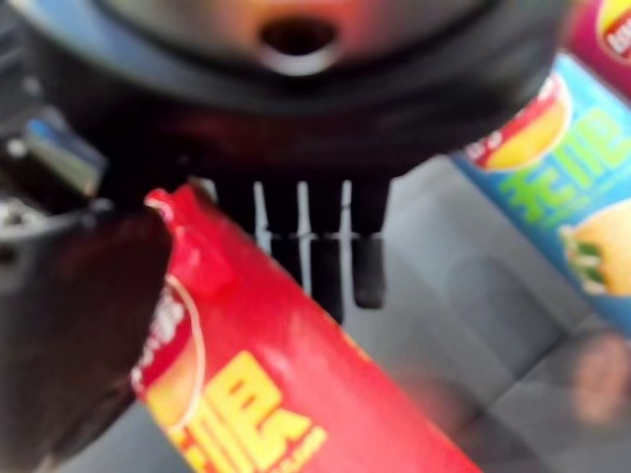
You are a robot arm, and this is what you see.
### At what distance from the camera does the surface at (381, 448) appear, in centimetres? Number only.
8.1

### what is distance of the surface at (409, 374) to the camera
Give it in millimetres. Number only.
250

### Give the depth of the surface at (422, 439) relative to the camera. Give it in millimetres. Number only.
88

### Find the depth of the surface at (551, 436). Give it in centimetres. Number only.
16.3

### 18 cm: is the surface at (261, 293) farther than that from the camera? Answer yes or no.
no

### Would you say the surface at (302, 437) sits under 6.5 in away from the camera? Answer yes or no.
yes

